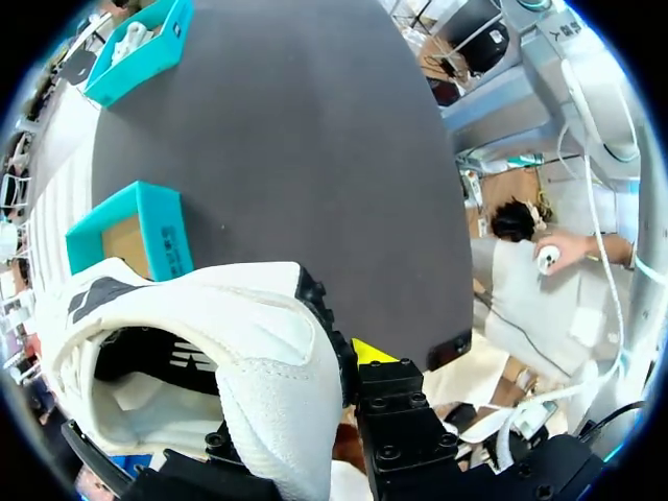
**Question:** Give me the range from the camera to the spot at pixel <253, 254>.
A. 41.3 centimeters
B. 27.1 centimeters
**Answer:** A

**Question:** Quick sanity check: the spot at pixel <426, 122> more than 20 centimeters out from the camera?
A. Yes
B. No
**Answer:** A

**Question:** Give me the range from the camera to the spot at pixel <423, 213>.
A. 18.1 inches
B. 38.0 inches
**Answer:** A

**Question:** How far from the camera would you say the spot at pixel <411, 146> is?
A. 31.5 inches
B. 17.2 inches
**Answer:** B

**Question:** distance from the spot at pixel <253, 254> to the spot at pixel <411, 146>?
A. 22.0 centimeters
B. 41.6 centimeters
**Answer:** B

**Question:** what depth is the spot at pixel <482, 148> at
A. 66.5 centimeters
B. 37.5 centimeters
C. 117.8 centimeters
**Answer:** A

